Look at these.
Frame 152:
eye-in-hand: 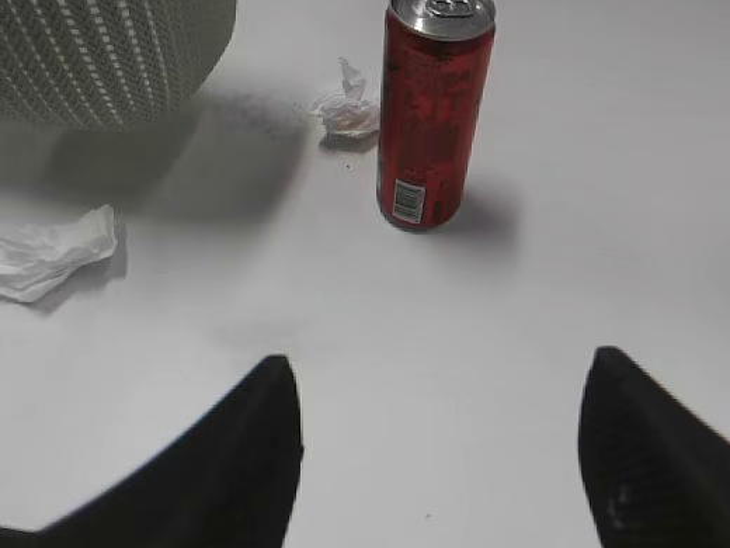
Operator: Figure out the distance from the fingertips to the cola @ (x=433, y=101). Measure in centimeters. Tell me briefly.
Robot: 26.2 centimeters, roughly.
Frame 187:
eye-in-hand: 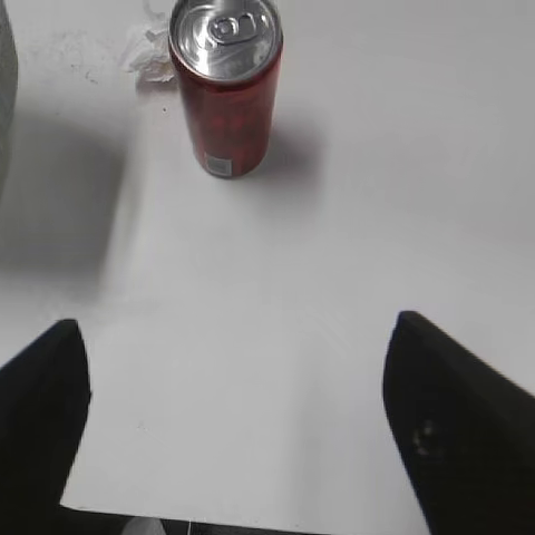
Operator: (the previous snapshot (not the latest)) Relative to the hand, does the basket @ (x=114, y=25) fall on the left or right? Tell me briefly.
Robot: Confirmed: left.
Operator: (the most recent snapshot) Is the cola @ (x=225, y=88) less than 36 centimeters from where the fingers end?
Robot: yes
